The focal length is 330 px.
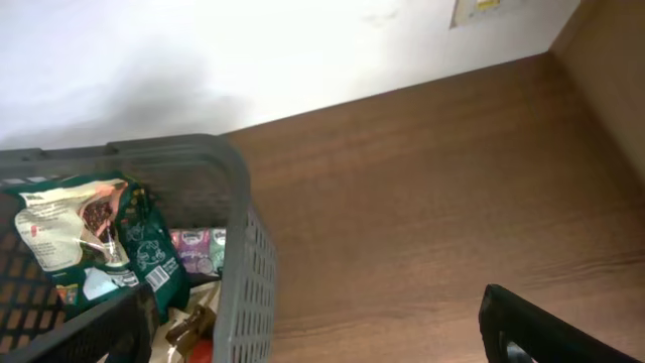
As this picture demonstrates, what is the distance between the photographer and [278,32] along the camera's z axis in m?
0.51

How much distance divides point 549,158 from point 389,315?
38.9 cm

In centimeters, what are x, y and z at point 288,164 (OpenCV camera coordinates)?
(-6.1, -3.1, 64.5)

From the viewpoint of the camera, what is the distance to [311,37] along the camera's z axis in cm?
52.4

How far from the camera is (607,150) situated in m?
0.56

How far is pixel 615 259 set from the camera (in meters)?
0.49

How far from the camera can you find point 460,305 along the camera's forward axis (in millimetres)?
497

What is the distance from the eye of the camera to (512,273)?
503 mm

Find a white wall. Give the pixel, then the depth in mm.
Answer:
[301, 50], 545 mm

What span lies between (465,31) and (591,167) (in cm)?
31.6

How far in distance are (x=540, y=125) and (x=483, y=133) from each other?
0.337ft

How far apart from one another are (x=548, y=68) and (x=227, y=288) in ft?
2.36

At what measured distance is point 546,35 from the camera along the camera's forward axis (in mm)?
616

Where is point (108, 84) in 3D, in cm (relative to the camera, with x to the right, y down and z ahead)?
(-34.5, -15.7, 53.0)

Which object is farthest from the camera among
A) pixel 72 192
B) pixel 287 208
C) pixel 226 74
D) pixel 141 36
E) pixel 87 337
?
pixel 287 208

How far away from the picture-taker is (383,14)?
20.04 inches

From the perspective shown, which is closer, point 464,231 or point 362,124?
point 464,231

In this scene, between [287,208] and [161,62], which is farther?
[287,208]
